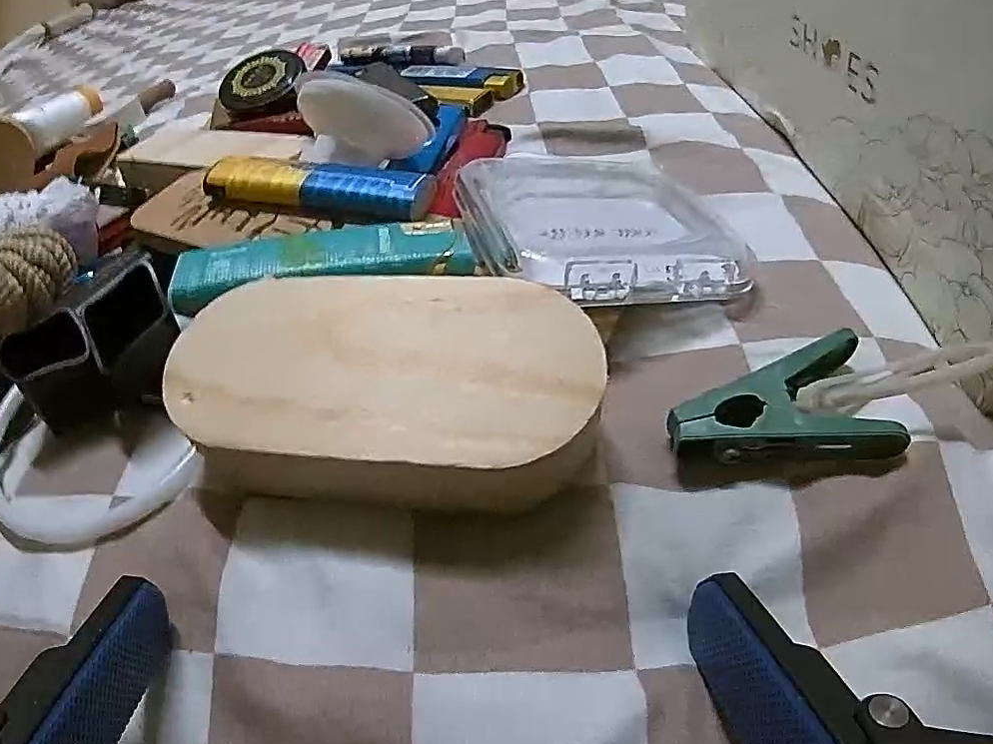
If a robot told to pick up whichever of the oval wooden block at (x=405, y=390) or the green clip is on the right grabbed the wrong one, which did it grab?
the oval wooden block
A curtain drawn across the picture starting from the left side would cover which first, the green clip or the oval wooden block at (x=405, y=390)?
the oval wooden block
